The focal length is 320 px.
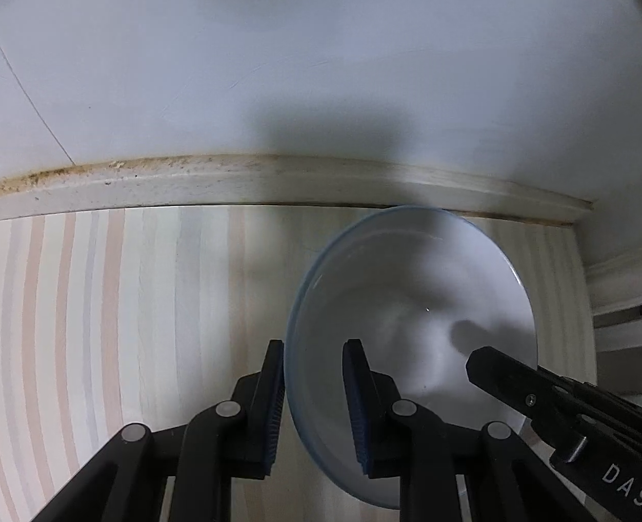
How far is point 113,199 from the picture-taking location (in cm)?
20.9

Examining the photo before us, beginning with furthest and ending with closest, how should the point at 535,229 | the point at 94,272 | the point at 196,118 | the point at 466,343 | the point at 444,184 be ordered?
1. the point at 535,229
2. the point at 444,184
3. the point at 94,272
4. the point at 196,118
5. the point at 466,343

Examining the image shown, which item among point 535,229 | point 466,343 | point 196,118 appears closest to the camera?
point 466,343

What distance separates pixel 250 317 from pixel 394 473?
0.170 m

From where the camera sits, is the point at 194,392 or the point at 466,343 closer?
the point at 466,343

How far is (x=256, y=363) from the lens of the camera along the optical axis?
20.7cm

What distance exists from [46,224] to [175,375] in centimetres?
17.6

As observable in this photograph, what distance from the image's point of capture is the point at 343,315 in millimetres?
136

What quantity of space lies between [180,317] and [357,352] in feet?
0.508

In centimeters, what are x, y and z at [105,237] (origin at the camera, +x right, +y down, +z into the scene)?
(-16.9, -1.9, 20.6)

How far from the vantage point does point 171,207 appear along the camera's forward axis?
226 millimetres

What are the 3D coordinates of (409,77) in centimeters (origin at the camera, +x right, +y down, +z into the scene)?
(5.2, -10.6, 15.5)

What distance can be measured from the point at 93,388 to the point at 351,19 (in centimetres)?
27.9

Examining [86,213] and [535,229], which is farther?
[535,229]

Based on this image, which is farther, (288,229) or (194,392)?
(288,229)

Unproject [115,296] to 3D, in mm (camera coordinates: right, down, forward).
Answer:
(-152, 26, 196)

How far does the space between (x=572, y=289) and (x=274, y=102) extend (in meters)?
0.400

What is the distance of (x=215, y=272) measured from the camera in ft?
0.721

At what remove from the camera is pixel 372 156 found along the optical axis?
23.1 centimetres

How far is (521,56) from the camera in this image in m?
0.127

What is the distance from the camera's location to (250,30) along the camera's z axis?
0.389 feet

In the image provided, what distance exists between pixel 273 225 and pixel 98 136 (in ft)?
0.493

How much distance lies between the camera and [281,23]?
117 millimetres
